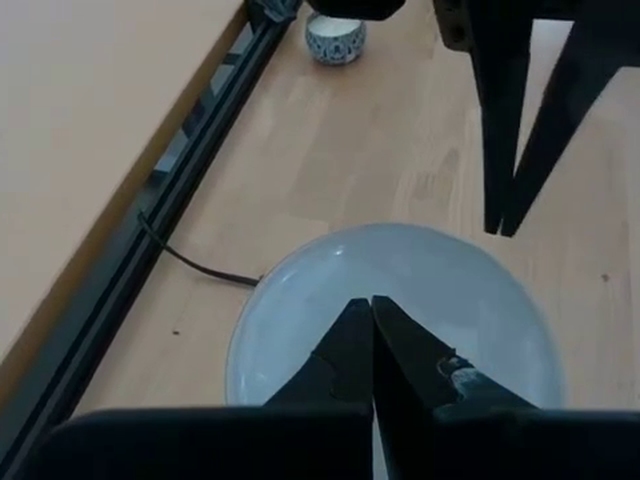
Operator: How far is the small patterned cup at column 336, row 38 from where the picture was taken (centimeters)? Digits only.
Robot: 43.6
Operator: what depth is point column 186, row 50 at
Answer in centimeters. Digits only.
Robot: 44.3
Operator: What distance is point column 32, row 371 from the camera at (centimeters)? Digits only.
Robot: 30.9
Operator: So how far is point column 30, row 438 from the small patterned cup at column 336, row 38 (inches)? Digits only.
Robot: 16.6
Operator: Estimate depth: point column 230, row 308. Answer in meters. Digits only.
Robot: 0.324
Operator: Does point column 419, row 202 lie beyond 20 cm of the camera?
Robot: yes
